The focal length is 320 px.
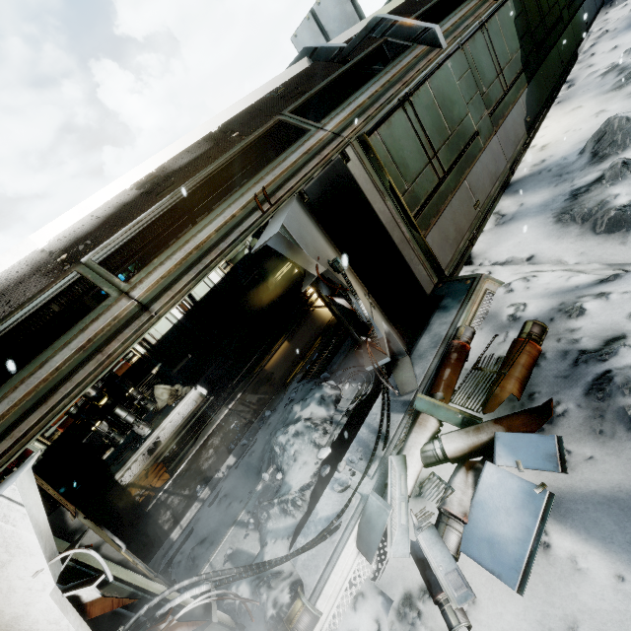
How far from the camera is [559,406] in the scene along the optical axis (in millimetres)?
3033

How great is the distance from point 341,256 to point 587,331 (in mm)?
2781

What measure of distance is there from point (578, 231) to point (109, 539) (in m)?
7.06

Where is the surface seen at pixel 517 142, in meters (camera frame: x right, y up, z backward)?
(4.61, 3.96, -7.21)

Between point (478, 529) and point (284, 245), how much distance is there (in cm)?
295

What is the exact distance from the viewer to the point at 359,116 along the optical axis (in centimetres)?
488

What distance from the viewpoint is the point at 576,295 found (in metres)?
3.79

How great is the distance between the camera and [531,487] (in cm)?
264

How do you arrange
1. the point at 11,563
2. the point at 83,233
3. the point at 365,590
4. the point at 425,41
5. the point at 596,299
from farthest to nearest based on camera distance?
the point at 425,41 → the point at 83,233 → the point at 596,299 → the point at 365,590 → the point at 11,563

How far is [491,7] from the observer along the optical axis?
23.2 feet

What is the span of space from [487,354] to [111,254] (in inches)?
301

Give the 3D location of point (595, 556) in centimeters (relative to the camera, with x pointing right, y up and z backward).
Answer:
(210, -180, -236)

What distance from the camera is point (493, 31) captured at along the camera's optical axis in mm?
6684

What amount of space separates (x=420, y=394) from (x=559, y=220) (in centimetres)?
392

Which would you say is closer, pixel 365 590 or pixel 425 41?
pixel 365 590

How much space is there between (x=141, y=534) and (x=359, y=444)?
17.6 ft

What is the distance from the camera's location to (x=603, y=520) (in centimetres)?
247

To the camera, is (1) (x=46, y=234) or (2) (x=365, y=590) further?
(1) (x=46, y=234)

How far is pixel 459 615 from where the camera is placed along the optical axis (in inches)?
94.0

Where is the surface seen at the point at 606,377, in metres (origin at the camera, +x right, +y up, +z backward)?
(2.62, -0.55, -2.83)

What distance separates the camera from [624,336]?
2961 mm

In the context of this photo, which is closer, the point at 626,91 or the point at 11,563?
the point at 11,563

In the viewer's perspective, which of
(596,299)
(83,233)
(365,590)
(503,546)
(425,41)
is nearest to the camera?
(503,546)
